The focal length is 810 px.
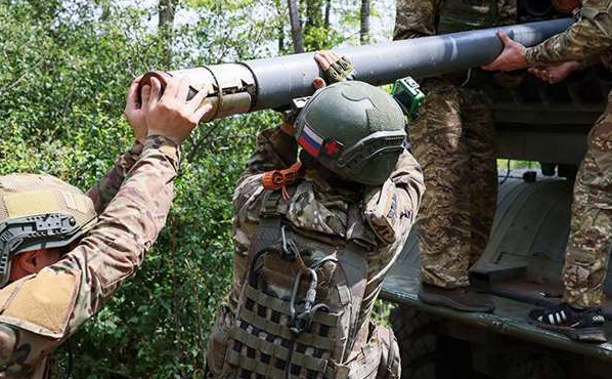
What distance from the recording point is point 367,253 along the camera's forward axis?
264 cm

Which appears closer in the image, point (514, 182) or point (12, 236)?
point (12, 236)

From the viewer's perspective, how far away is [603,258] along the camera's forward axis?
3654mm

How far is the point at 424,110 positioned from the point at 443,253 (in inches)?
29.6

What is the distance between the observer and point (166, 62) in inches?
248

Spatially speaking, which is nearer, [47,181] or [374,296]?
[47,181]

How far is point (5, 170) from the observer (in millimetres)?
4926

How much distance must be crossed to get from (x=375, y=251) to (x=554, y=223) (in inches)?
91.4

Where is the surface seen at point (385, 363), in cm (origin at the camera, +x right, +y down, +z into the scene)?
(29, 62, 295)

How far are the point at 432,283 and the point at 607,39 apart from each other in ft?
4.84

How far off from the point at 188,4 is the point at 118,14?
2.18 feet

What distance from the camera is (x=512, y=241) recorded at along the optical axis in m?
4.71

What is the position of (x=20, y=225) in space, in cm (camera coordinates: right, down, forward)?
(-73, 9, 211)

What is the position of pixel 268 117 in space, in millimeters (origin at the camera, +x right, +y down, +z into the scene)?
(-271, -528, 5926)

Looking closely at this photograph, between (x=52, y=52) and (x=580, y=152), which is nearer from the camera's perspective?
(x=580, y=152)

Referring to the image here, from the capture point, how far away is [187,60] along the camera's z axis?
247 inches

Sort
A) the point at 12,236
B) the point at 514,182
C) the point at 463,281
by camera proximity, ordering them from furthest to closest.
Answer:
the point at 514,182
the point at 463,281
the point at 12,236

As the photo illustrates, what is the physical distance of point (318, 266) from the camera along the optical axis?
8.41 feet

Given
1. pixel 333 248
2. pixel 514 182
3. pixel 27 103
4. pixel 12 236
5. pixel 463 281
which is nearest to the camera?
pixel 12 236

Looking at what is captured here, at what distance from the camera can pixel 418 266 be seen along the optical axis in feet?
15.5

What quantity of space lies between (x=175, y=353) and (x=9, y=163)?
4.89 ft

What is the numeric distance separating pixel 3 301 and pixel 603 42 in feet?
9.04

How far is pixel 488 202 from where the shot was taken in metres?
4.53
